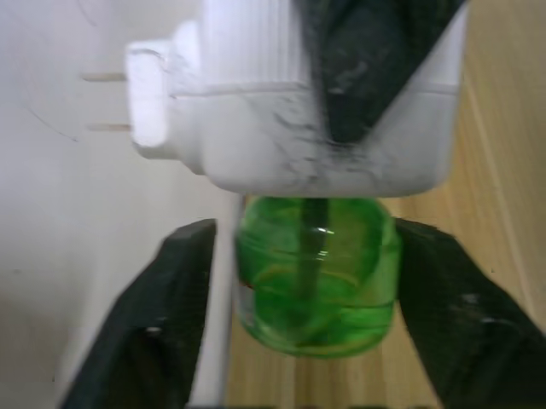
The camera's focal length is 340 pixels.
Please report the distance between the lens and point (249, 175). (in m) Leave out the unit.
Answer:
0.062
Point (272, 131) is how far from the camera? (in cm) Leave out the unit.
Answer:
5.7
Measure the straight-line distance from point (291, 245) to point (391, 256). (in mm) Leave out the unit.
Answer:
25
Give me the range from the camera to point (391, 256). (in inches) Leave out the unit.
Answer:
3.1
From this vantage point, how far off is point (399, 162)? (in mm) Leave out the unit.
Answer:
59
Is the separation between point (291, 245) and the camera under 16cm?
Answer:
Yes.
